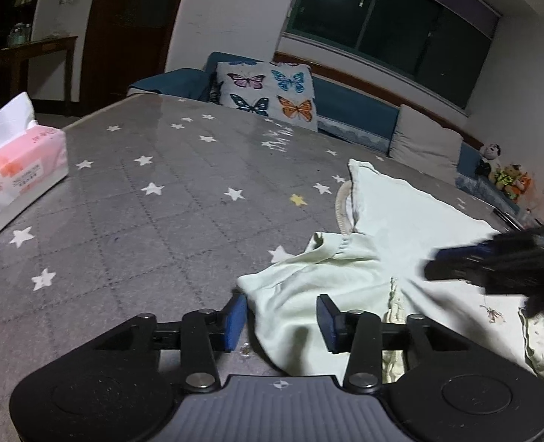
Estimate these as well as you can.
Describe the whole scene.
A rumpled piece of white fabric lies on a dark grey surface printed with small stars, with black gripper parts in the foreground. Behind it is a blue sofa with a patterned pillow, and a pink and white object sits at the left edge. Another dark gripper-like shape is blurred on the right.
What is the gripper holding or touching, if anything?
The black gripper is right at the white fabric, but it isn't clear whether it has a grip on it.
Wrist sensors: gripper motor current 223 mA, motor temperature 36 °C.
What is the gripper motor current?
The gripper motor current is 223 mA.
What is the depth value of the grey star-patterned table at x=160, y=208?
25.3 cm
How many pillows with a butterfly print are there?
Just one.
